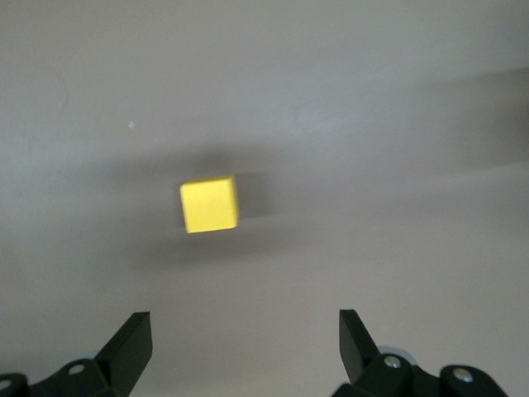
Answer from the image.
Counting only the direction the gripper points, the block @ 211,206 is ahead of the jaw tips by 6.4 inches.
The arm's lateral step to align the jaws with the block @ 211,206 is 1.7 inches left.
